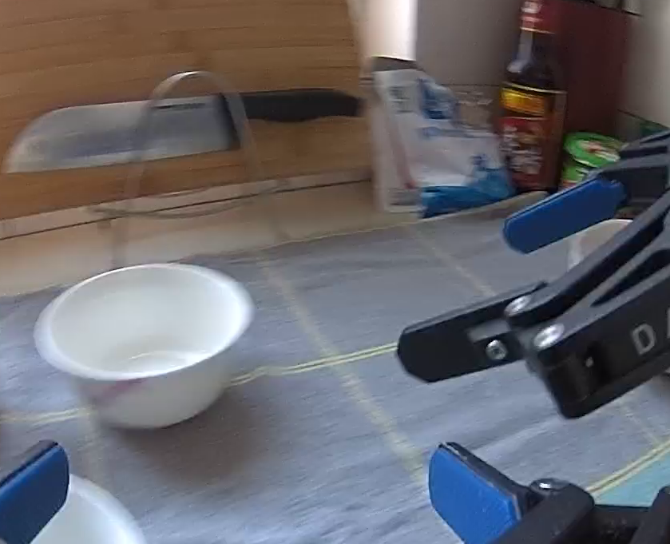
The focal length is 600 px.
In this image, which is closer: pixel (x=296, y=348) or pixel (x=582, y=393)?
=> pixel (x=582, y=393)
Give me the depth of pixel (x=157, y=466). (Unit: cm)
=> 28.7
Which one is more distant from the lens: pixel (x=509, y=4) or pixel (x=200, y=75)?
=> pixel (x=509, y=4)
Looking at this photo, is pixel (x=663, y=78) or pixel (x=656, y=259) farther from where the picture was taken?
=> pixel (x=663, y=78)
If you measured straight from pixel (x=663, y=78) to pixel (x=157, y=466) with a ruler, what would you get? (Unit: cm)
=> 67.0
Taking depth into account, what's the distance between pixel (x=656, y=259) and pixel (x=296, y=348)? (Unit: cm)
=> 27.7
